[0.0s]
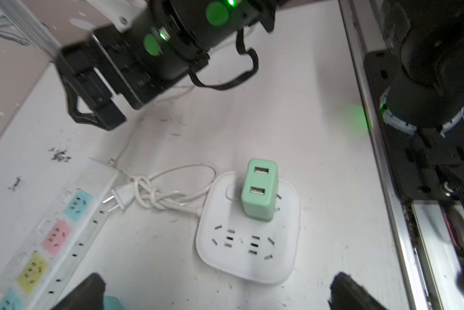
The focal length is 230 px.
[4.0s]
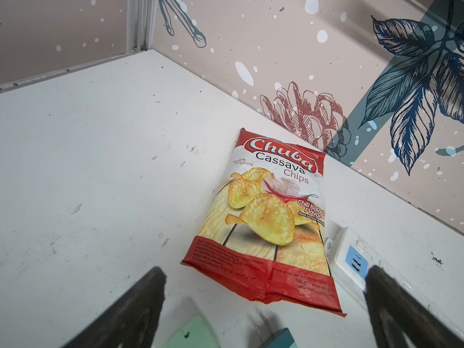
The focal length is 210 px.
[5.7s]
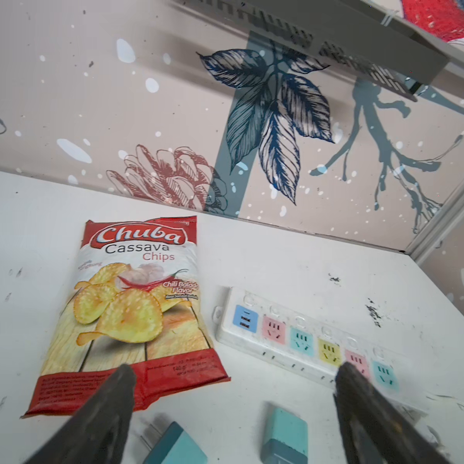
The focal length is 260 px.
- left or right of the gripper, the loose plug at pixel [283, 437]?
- Right.
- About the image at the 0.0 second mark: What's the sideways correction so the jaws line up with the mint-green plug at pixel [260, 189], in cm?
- Right by 4.0 cm.
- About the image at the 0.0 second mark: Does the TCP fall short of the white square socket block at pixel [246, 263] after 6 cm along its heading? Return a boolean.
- True
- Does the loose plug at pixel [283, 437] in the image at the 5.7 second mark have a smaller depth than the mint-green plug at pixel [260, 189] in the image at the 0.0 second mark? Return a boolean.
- False
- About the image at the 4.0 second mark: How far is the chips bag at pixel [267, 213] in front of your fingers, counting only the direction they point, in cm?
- 15.3 cm.
